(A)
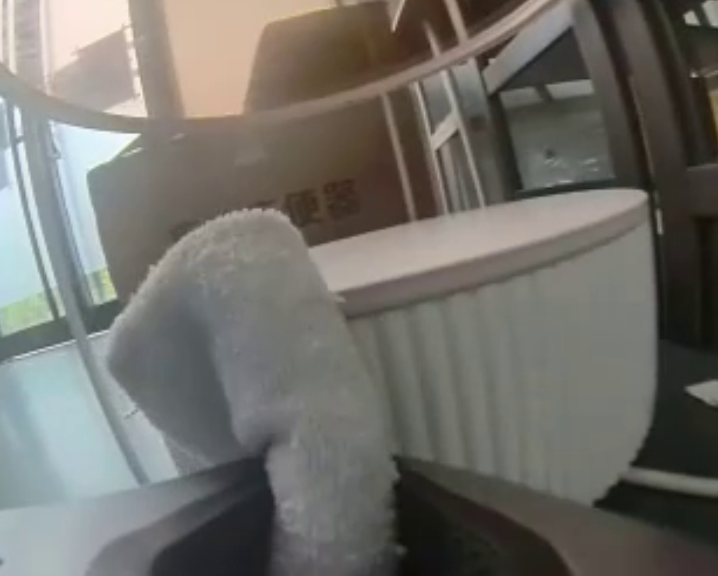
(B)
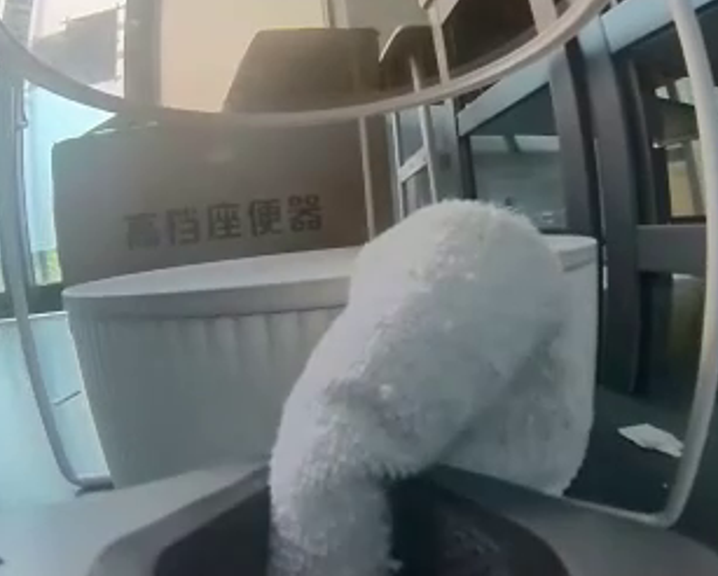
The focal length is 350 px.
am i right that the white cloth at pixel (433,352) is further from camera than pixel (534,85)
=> no
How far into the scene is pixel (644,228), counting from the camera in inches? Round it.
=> Pixel (644,228) is at a depth of 13 in.
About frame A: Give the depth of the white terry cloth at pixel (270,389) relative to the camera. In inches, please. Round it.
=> From the look of it, the white terry cloth at pixel (270,389) is 3 in from the camera.
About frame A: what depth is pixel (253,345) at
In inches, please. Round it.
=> The z-distance from the camera to pixel (253,345) is 3 in.
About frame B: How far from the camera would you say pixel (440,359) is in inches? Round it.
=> From the look of it, pixel (440,359) is 3 in from the camera.
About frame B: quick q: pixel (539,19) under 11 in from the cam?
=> no
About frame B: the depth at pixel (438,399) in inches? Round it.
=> The distance between the camera and pixel (438,399) comes out to 3 in.
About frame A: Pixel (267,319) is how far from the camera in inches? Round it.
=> Along the camera's viewing axis, pixel (267,319) is 3 in out.
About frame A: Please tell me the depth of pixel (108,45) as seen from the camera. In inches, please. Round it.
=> Looking through the camera, pixel (108,45) is about 57 in away.
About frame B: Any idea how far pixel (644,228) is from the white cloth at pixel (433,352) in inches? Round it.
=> In the real scene, pixel (644,228) and the white cloth at pixel (433,352) are separated by 16 in, point to point.
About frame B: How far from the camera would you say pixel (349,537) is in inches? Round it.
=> From the lens, pixel (349,537) is about 3 in away.
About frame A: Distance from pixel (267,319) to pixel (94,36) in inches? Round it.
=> The distance of pixel (94,36) from pixel (267,319) is about 96 in.
